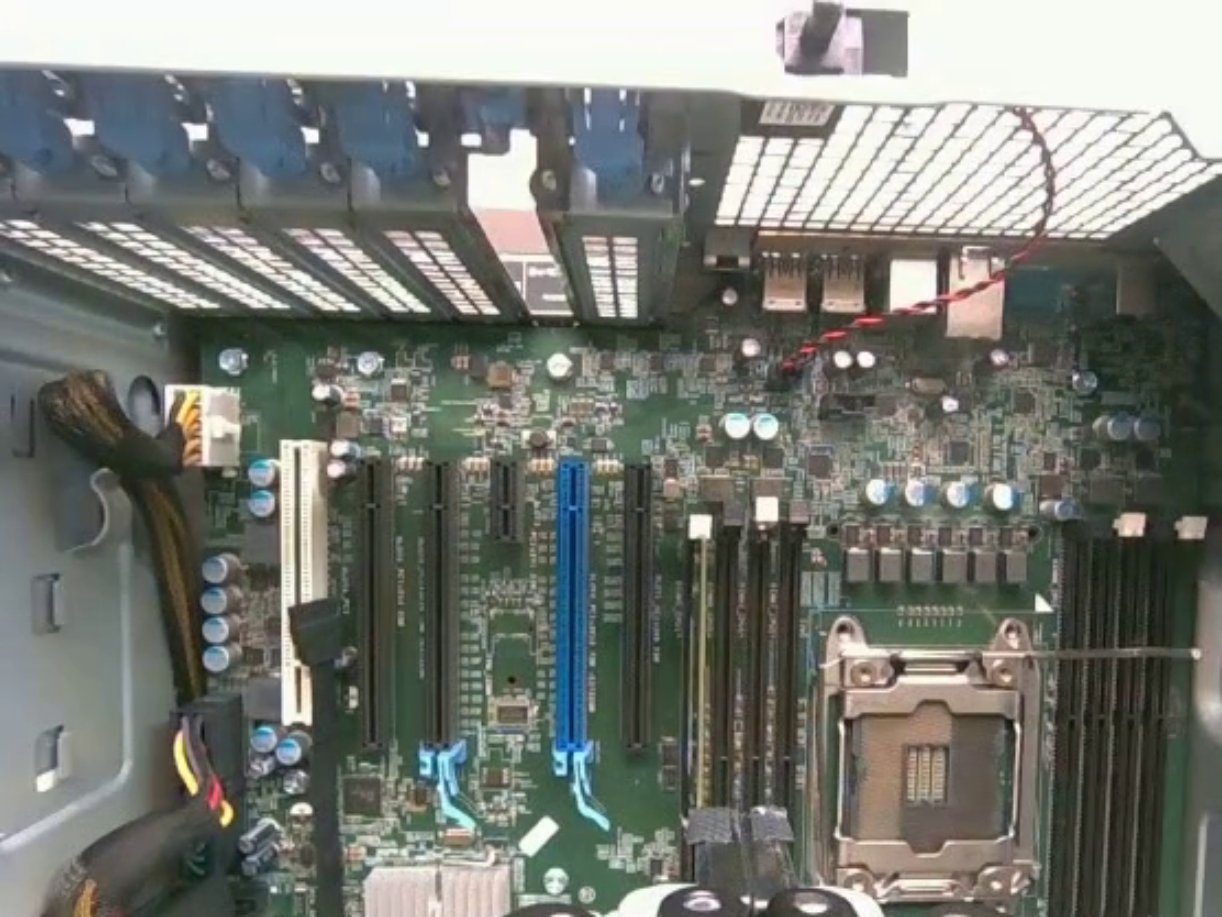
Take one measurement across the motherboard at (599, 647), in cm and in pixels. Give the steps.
Real size ≈ 31.5 cm
Opposite edges: (212, 671), (1186, 611)
Size in pixels = √((1186 - 212)² + (671 - 611)²) = 976 px
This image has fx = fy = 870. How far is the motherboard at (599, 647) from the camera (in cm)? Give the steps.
Depth = focal length × real size / size in pixels = 870 × 31.5 / 976 = 28.1 cm
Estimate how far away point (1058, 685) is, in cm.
28.7
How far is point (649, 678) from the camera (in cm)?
27.5
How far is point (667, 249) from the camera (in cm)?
18.9
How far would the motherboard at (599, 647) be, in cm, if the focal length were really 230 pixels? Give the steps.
Depth = focal length × real size / size in pixels = 230 × 31.5 / 976 = 7.4 cm
